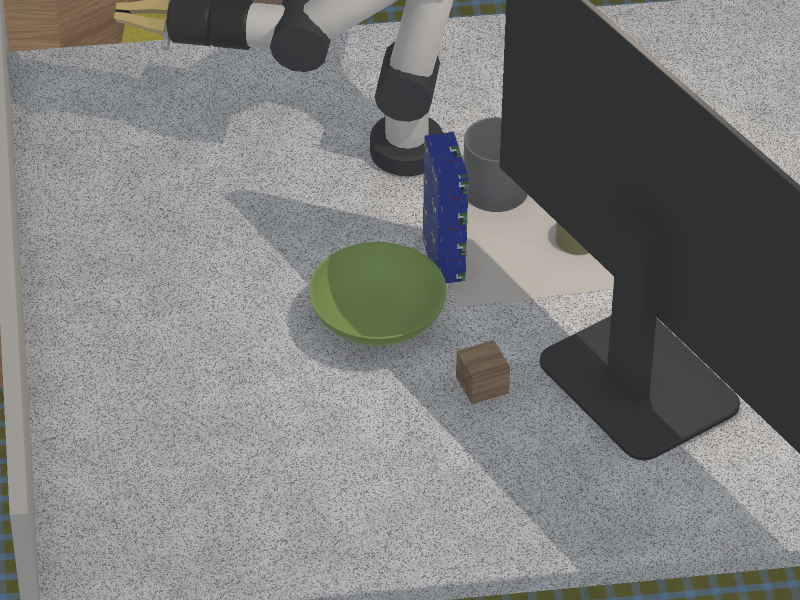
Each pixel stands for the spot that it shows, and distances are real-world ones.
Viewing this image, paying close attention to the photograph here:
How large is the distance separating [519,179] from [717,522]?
20.25 inches

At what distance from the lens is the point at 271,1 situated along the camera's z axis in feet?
15.743

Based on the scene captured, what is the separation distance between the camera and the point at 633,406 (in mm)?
3760

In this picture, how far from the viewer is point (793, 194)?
10.868ft

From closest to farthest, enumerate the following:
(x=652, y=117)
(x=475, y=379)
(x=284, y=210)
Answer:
(x=652, y=117) < (x=475, y=379) < (x=284, y=210)

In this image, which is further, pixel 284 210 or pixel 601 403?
pixel 284 210

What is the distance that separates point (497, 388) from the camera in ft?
12.372

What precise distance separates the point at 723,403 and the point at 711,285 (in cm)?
26.9

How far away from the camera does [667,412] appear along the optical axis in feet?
12.313

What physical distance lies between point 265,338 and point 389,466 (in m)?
0.267

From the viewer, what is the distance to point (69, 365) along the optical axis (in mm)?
3816

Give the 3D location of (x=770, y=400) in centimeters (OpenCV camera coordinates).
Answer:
(42.9, 11.6, 353.4)

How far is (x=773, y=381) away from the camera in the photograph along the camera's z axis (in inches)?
138.20

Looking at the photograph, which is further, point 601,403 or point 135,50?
point 135,50

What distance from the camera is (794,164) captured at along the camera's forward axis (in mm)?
4090

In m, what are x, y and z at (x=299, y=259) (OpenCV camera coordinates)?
(-0.130, -0.052, 3.954)

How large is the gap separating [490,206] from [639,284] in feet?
1.414

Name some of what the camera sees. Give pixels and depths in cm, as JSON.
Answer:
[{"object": "box", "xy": [445, 205], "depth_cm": 382.5}, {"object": "bowl", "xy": [377, 293], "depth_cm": 390.5}]
